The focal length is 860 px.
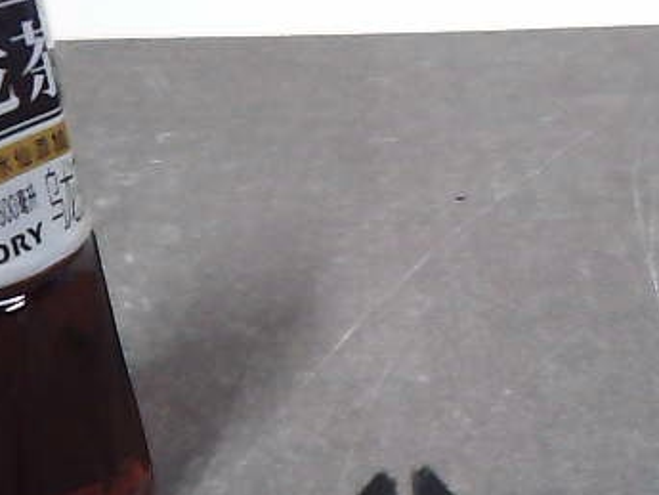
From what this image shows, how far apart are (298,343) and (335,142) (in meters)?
0.200

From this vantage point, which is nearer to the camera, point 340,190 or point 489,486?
point 489,486

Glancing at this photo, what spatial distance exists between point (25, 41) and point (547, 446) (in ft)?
0.662

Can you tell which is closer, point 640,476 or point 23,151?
point 23,151

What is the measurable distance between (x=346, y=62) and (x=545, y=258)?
0.302 m

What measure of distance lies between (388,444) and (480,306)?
92mm

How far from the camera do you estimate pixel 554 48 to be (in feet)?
2.152

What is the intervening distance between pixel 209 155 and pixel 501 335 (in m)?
0.229

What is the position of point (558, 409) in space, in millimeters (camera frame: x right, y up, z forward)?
(83, -59, 303)

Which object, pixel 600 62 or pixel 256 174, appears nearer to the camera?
pixel 256 174

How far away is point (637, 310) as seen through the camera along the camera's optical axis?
1.163ft

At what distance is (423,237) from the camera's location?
416 millimetres

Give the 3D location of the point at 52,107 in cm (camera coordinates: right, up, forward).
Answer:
(-6.3, 3.2, 20.6)

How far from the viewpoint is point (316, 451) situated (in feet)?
0.961

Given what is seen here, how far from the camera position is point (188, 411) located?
314mm

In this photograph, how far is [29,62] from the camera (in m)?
0.197

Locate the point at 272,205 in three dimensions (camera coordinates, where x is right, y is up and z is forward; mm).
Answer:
(-29, 22, 450)

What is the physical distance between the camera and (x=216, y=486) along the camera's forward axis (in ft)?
0.926

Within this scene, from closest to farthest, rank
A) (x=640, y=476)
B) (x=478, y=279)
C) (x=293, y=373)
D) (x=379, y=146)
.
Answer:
(x=640, y=476)
(x=293, y=373)
(x=478, y=279)
(x=379, y=146)

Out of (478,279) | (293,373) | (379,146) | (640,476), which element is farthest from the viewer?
(379,146)

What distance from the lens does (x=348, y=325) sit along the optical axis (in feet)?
1.168

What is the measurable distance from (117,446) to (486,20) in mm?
533

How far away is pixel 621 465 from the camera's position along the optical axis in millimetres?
277
